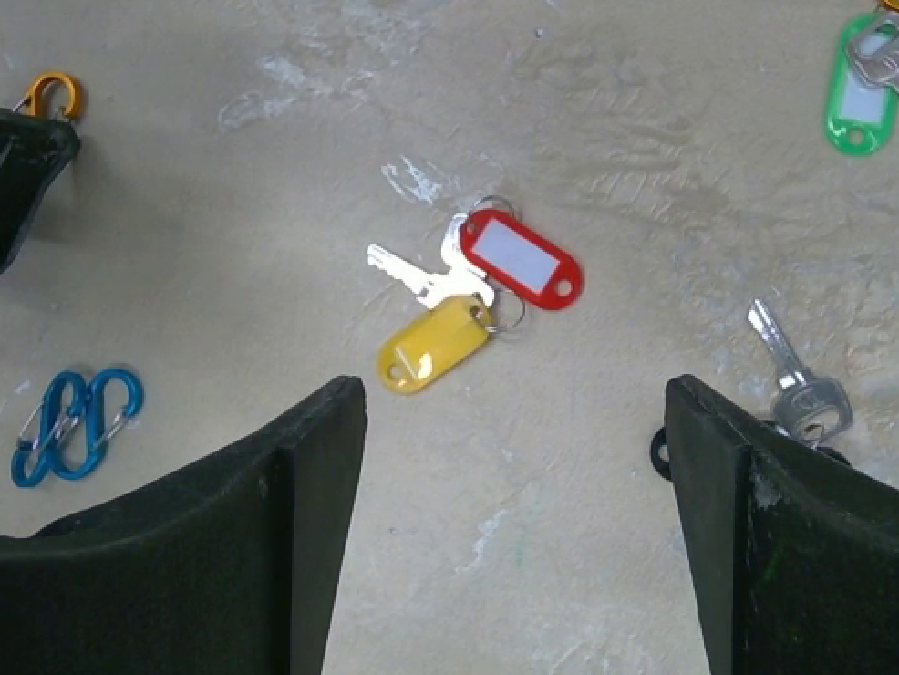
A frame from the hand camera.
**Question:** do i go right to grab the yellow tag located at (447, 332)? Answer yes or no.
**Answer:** No

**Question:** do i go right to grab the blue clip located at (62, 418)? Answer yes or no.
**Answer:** No

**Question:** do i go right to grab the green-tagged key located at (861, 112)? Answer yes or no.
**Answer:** Yes

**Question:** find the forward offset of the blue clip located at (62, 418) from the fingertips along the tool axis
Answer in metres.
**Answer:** 0.067 metres

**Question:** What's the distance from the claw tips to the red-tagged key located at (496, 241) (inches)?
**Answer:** 4.7 inches

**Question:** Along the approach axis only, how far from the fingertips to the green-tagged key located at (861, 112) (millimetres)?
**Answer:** 125 millimetres

